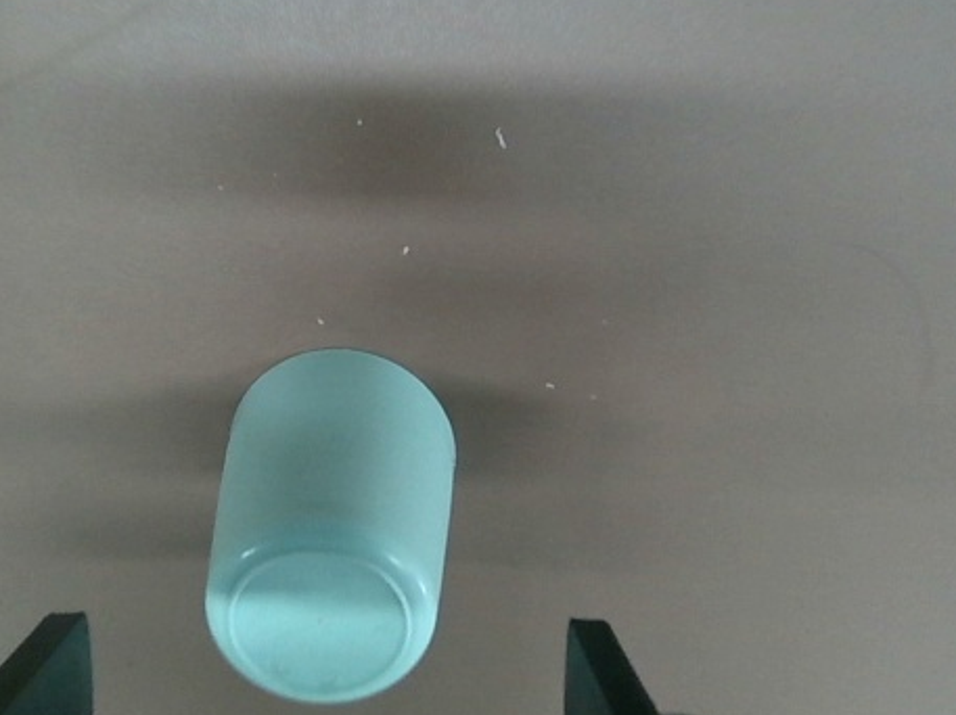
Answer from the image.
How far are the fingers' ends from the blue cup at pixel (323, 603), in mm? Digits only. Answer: 24
